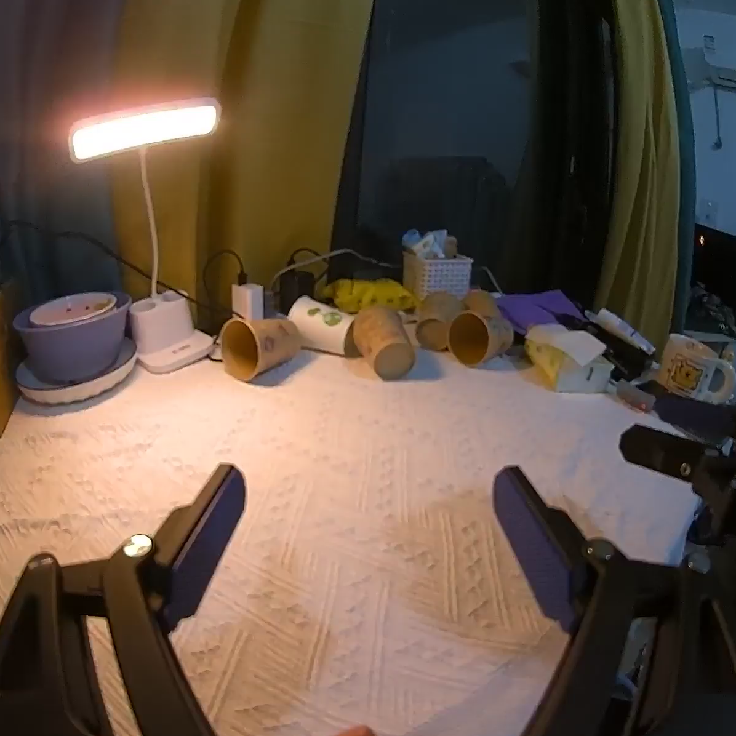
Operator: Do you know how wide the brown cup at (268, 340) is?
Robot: 0.061 metres.
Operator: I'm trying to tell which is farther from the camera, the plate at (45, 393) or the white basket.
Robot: The white basket.
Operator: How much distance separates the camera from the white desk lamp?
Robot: 0.457 metres.
